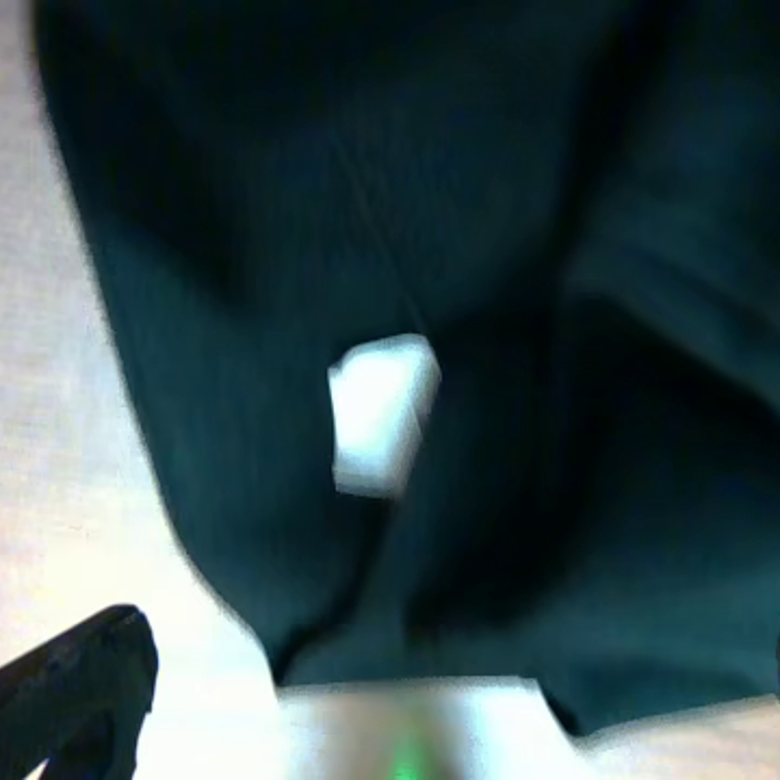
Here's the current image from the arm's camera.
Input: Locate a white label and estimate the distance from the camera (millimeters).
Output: column 384, row 412, 145 mm
